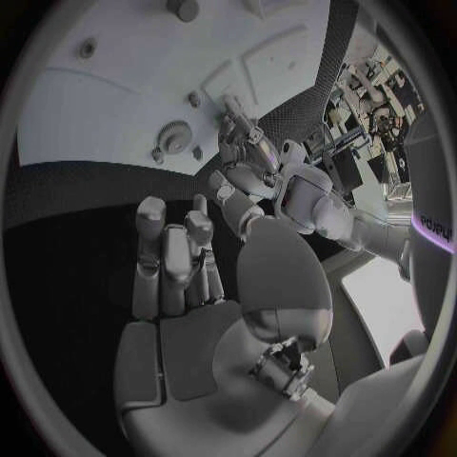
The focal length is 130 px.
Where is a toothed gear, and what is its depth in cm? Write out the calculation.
Position in the image: (175, 137)
Endpoints: (175, 121), (175, 153)
Size in pixels = 153 − 121 = 32 px
True size ≈ 4.5 cm
Distance = focal length × true size ÷ size in pixels = 130 × 4.5 ÷ 32 = 18.3 cm
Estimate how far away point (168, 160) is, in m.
0.24
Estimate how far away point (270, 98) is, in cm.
20.9
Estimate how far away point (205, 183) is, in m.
0.47
